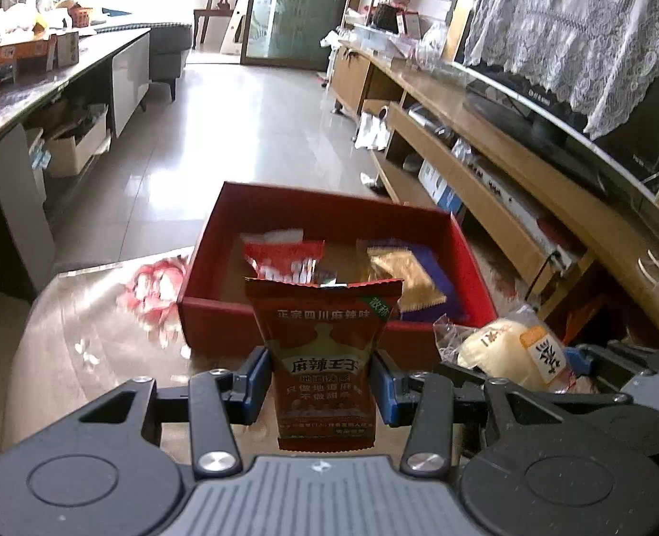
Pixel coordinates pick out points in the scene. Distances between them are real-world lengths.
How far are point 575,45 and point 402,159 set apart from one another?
61.4cm

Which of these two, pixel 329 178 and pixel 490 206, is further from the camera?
pixel 329 178

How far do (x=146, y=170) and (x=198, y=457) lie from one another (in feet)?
3.69

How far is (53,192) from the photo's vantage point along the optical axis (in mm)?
618

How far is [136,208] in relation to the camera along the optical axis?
0.84 m

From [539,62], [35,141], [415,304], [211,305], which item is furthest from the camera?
[539,62]

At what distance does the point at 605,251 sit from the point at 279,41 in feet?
8.64

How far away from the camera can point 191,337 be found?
0.903ft

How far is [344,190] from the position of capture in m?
1.10

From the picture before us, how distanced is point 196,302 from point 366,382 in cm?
16.3

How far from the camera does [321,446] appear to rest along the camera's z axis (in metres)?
0.14

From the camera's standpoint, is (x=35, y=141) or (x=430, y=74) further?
(x=430, y=74)

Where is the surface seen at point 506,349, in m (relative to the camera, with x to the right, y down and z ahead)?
(0.088, 0.040, 0.158)

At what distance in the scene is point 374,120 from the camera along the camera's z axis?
1101mm

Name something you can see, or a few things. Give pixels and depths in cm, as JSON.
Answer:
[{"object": "red box", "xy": [215, 319], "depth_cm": 25.8}, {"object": "wrapped cake", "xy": [508, 355], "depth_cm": 15.5}, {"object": "red spicy-snack packet", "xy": [325, 352], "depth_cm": 13.2}]

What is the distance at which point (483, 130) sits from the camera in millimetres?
644

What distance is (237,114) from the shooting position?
4.729 ft

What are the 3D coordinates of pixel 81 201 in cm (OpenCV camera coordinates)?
(-69.7, -19.1, 81.1)
